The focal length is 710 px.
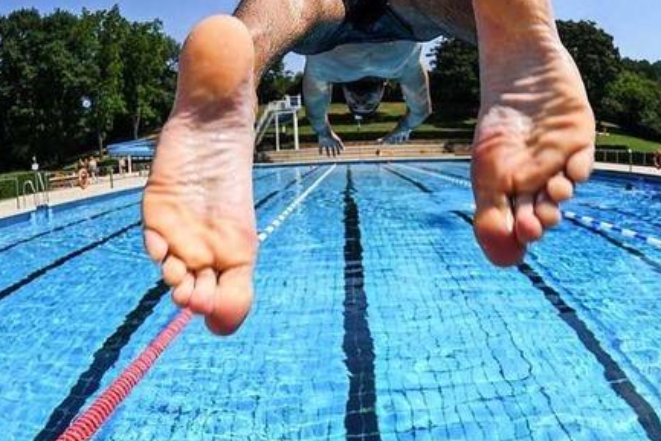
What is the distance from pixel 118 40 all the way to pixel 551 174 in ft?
131

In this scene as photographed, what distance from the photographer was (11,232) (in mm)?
10777

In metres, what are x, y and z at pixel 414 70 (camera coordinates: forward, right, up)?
(4.57, 0.55, 0.98)

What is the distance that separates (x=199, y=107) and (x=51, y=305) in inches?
188

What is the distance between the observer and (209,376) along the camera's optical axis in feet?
14.6

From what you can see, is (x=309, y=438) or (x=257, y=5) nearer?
(x=257, y=5)

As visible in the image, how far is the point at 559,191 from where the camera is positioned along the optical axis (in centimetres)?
170

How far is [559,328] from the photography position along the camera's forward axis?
16.3 feet

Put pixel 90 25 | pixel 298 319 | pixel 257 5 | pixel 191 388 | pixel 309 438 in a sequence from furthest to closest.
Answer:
pixel 90 25 > pixel 298 319 > pixel 191 388 > pixel 309 438 > pixel 257 5

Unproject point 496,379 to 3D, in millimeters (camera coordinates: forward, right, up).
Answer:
(4128, 978, -931)

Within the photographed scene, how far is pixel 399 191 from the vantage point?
47.1 feet

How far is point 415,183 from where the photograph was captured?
16.0 m

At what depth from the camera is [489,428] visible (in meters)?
3.58

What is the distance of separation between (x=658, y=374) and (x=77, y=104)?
3811 cm

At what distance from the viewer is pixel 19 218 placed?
1185 cm

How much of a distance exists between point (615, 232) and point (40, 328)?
6705 mm

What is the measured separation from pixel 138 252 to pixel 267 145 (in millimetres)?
24757

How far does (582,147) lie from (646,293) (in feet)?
15.1

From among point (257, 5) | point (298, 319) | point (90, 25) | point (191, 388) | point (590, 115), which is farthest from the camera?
point (90, 25)

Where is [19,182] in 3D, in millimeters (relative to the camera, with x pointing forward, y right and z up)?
(14019, -6026, 750)

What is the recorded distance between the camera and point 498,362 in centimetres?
438

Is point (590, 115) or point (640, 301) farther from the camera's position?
point (640, 301)

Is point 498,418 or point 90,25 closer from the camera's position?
point 498,418
